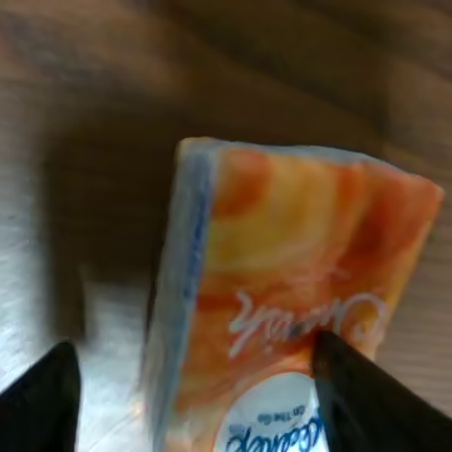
Prompt: Measure the gap from the fingertips to the little orange packet.
Response: roughly 45 millimeters

